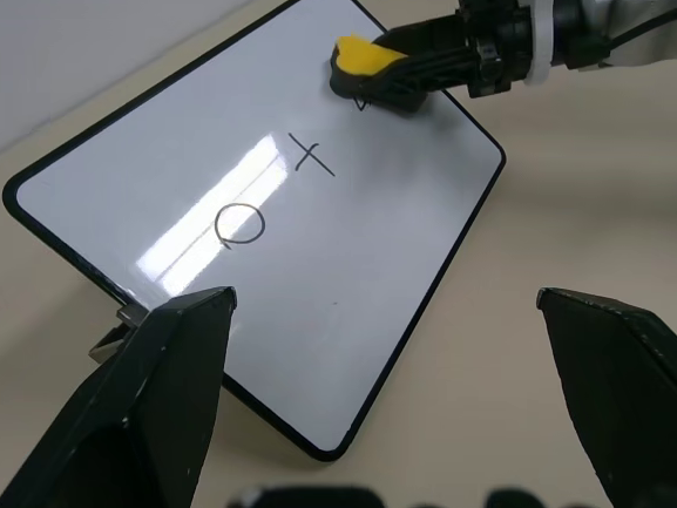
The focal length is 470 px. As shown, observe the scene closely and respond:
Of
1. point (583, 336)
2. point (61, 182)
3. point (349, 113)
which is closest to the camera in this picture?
point (583, 336)

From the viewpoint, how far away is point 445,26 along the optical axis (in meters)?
0.307

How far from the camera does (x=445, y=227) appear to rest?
0.312 meters

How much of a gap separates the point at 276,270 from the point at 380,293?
0.064m

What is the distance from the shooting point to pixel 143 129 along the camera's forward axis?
237 millimetres

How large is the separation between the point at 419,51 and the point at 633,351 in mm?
290

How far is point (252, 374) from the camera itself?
8.82 inches

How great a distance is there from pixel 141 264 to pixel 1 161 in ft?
1.250

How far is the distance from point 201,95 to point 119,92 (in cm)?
36.8

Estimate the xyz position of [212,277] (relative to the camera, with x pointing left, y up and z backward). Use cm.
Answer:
(6.1, -1.2, -23.0)

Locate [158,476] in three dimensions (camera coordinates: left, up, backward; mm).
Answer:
(25, -31, -65)

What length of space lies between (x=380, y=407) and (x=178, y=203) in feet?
0.493

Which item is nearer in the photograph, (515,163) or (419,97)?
(419,97)

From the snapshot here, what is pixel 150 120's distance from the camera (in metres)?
0.241

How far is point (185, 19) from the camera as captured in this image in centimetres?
62.3

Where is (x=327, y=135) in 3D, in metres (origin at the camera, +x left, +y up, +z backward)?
(0.006, 0.074, -0.291)

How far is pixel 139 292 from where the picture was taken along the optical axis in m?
0.212

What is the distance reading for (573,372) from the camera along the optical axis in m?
0.089

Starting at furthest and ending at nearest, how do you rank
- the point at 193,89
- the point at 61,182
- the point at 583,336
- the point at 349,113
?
the point at 349,113 → the point at 193,89 → the point at 61,182 → the point at 583,336

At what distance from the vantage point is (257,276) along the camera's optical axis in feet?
0.791

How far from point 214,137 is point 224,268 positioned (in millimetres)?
73

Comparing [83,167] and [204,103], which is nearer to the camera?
[83,167]

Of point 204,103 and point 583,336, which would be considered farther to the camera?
point 204,103
